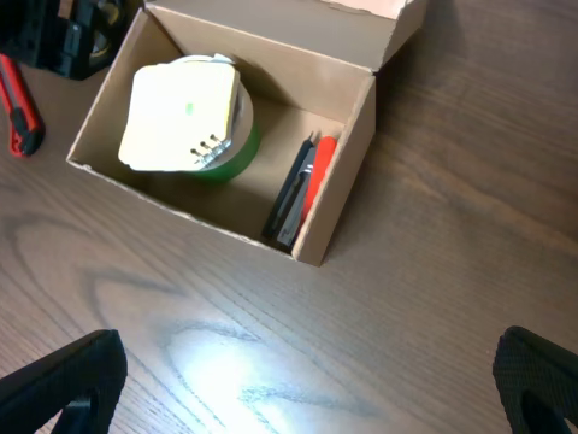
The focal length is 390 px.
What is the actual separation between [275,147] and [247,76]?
6.7 centimetres

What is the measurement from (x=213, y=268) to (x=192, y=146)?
128 millimetres

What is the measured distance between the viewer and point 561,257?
0.299 m

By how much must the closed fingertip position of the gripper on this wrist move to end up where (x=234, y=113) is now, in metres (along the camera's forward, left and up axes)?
(0.200, 0.045, 0.112)

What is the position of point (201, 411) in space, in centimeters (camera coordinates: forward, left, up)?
(34.0, 7.5, -16.8)

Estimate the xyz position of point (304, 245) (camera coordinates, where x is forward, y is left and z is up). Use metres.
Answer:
(0.260, -0.010, -0.019)

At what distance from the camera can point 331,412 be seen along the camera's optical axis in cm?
31.7

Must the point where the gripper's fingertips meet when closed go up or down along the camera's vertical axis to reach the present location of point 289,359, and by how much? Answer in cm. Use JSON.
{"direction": "down", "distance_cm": 8.6}

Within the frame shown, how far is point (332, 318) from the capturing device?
329 millimetres

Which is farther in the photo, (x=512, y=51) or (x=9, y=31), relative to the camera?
(x=512, y=51)

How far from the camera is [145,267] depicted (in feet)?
1.232

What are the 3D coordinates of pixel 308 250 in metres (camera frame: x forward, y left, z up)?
(0.279, -0.015, -0.023)

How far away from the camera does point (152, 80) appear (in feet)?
0.964

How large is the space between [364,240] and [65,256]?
0.293 meters

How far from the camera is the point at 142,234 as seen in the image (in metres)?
0.382

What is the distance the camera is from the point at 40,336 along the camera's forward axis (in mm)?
387

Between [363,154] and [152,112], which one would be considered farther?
[363,154]

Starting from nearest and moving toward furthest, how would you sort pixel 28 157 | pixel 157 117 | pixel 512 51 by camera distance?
pixel 157 117 → pixel 512 51 → pixel 28 157

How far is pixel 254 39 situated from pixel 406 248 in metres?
0.203

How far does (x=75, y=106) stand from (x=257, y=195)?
0.231 meters

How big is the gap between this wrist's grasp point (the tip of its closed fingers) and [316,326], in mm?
244

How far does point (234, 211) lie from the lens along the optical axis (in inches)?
14.31

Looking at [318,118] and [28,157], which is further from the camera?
[28,157]

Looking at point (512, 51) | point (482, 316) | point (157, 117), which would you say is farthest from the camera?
point (512, 51)

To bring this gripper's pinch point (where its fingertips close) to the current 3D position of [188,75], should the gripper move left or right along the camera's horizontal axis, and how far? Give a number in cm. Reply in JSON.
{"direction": "left", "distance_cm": 7.8}

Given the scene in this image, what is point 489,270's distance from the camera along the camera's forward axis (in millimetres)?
309

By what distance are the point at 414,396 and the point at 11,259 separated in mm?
409
